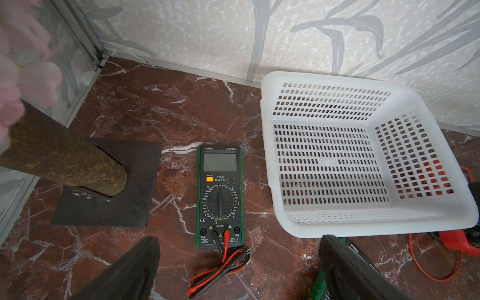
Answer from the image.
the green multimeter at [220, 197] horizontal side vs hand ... left
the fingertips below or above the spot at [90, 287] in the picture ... above
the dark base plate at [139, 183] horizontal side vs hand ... left
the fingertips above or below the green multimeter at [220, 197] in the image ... below
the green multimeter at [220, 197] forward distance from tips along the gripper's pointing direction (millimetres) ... 163
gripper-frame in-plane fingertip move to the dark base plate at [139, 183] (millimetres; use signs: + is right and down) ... -180, 101
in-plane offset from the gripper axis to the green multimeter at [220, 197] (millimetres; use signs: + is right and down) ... -32, 113
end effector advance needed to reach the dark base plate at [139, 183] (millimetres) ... 184
